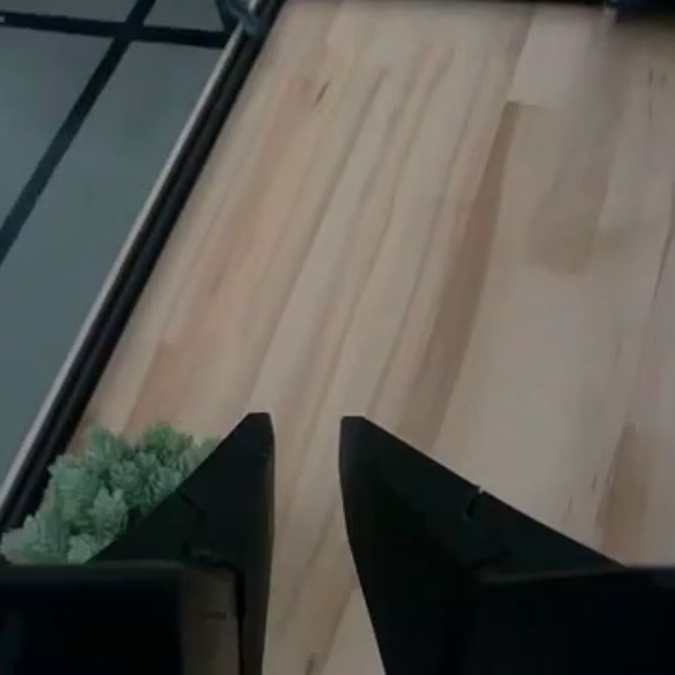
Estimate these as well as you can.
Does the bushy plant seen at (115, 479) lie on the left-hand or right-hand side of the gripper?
left
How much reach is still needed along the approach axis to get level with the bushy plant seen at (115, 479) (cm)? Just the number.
19.5
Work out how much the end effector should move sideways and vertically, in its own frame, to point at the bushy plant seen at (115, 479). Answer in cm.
8.6 left, 13.1 down
